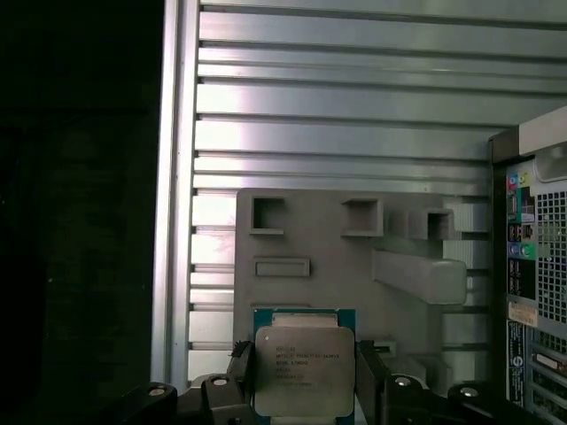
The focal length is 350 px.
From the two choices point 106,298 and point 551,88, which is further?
point 106,298

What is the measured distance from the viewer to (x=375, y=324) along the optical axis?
363 millimetres

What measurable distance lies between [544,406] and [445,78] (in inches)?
13.60

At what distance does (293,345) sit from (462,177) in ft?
1.028

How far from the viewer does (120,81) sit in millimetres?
1197

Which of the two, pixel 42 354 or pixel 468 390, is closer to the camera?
pixel 468 390

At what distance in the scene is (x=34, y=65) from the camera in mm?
1194

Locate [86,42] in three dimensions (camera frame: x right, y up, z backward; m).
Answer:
(-0.676, 0.602, -1.197)

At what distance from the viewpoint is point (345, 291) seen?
363 mm

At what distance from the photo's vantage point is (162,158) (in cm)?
36.4

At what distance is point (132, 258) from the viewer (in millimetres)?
1182

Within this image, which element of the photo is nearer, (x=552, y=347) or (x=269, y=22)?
(x=552, y=347)

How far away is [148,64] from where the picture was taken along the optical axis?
1206 mm

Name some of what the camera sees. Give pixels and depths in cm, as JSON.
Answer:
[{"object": "fixture", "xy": [328, 266], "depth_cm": 36.3}, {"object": "case", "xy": [541, 222], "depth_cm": 31.5}, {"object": "cpu", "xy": [305, 358], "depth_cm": 15.0}]

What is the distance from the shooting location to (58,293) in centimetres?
117.3

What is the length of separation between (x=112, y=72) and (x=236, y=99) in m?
1.052

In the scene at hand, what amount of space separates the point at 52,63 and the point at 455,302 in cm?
144.7

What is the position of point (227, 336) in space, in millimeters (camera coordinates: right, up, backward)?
(-57, -123, -360)
